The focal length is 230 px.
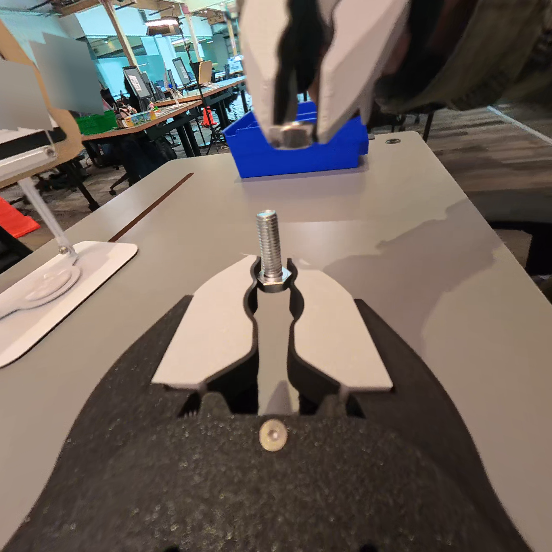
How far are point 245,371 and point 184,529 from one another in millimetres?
35

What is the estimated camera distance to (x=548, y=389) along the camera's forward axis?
15.9 cm

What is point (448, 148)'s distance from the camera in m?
2.316

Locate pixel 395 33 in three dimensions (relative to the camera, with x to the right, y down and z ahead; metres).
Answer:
(0.046, -0.092, 0.088)

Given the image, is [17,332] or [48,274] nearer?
[17,332]

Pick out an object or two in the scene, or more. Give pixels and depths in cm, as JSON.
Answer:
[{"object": "silver hex nut", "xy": [294, 137], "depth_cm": 9.2}, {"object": "blue bin", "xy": [298, 158], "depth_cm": 49.1}, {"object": "silver bolt", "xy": [268, 242], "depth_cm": 10.3}, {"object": "grey table", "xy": [373, 239], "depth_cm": 30.9}]

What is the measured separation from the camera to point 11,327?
0.294 m

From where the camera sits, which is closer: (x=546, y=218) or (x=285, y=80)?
(x=285, y=80)

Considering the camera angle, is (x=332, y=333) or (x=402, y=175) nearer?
(x=332, y=333)

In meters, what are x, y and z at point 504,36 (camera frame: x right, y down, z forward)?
(0.157, -0.164, 0.159)

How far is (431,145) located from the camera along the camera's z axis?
244.7 cm

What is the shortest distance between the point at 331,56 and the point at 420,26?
7.4cm

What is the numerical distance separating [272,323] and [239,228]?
206 millimetres

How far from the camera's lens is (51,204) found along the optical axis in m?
3.118

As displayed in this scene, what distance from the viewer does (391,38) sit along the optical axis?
8.8 centimetres

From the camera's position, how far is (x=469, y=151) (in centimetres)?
218.7

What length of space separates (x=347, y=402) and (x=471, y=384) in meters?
0.169

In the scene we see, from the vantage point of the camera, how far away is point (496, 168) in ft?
6.113
